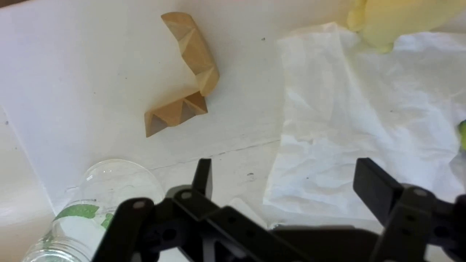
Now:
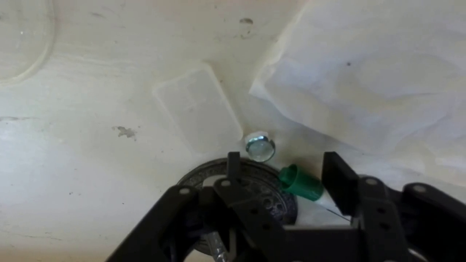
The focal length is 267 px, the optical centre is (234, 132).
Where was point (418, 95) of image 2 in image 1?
[351, 182]
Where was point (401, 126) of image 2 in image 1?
[352, 198]
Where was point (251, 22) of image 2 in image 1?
[252, 174]
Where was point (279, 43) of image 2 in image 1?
[268, 179]
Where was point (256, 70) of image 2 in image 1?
[262, 193]
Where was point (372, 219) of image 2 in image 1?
on the gripper
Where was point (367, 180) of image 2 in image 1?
on the gripper
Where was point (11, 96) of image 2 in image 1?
hidden
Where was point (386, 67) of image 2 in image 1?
[327, 175]
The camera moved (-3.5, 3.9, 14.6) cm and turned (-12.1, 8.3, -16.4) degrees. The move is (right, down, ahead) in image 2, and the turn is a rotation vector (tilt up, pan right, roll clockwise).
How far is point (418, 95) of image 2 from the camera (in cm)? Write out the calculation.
Match in image 1: (351, 182)
Lens distortion: small
Without the rotation = (351, 182) rotated by (12.1, -8.3, 16.4) degrees = (296, 148)
Parallax in x = 296 - 418 = -122 px
Pixels from centre = 296 - 234 = 62 px
Depth = (focal length * move right - pixels from centre * move ahead) / parallax = (267 * (-3.5) - 62 * 14.6) / (-122) = (-934.5 - 905.2) / (-122) = -1839.7 / (-122) = 15.1 cm
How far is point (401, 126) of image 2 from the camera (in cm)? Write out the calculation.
Match in image 1: (352, 198)
Lens distortion: small
Without the rotation = (352, 198) rotated by (12.1, -8.3, 16.4) degrees = (292, 162)
Parallax in x = 292 - 401 = -109 px
Pixels from centre = 292 - 234 = 58 px
Depth = (focal length * move right - pixels from centre * move ahead) / parallax = (267 * (-3.5) - 58 * 14.6) / (-109) = (-934.5 - 846.8) / (-109) = -1781.3 / (-109) = 16.3 cm
